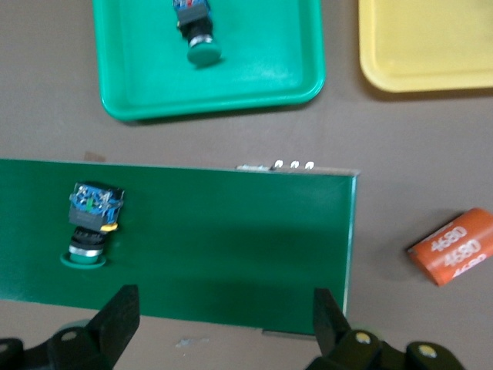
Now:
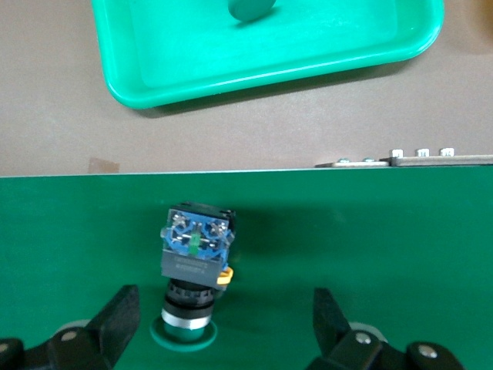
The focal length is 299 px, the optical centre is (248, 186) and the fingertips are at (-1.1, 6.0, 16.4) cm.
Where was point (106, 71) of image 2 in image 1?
[102, 92]
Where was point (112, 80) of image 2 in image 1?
[105, 99]
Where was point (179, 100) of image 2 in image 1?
[150, 116]
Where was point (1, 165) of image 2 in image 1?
[20, 151]
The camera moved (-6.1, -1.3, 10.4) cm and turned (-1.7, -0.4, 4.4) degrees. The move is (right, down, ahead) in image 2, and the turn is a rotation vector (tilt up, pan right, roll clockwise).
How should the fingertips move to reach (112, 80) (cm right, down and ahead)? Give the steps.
In image 1: (105, 99)
Lens distortion: small
With the camera's turn undone = (105, 99) rotated by (1.7, 0.4, -4.4) degrees = (100, 101)
Shift in y = 101 − 80 = 21 px
Pixels from centre = 101 − 186 = -85 px
Depth = (focal length × move down − pixels from centre × move ahead) ÷ shift = (299 × (-1.3) − (-85) × 10.4) ÷ 21 = (-388.7 − (-884)) ÷ 21 = 495.3 ÷ 21 = 23.6 cm
Right of the camera ≈ -10.9 cm
Down from the camera ≈ -8.4 cm
From the fingertips = (right, down, depth) − fingertips = (-10.9, -8.4, 23.6) − (-1.1, 6.0, 16.4) = (-9.8, -14.4, 7.2) cm
Between the fingers? no
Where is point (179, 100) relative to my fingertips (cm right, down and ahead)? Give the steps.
In image 1: (150, 116)
Lens distortion: small
With the camera's turn undone = (150, 116) rotated by (1.7, 0.4, -4.4) degrees = (146, 114)
Shift in x = 146 − 179 = -33 px
Pixels from centre = 146 − 248 = -102 px
Depth = (focal length × move right − pixels from centre × move ahead) ÷ shift = (299 × (-6.1) − (-102) × 10.4) ÷ (-33) = (-1823.9 − (-1060.8)) ÷ (-33) = -763.1 ÷ (-33) = 23.1 cm
Right of the camera = (x − centre x) × depth ÷ focal length = (179 − 248) × 23.1 ÷ 299 = -5.3 cm
Down from the camera = (y − centre y) × depth ÷ focal length = (100 − 186) × 23.1 ÷ 299 = -6.6 cm
From the fingertips = (right, down, depth) − fingertips = (-5.3, -6.6, 23.1) − (-1.1, 6.0, 16.4) = (-4.2, -12.6, 6.7) cm
Between the fingers? no
